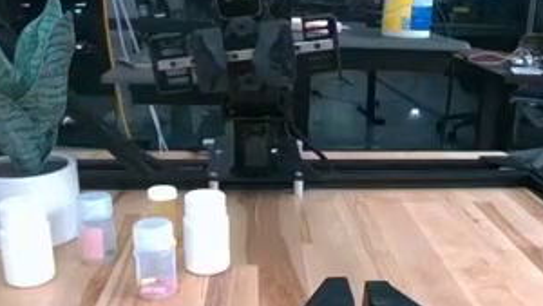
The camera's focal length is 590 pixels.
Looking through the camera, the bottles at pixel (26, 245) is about 49.5 centimeters away.
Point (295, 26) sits 59.8 centimeters from the camera.
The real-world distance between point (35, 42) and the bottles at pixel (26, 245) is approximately 19.1 centimeters.
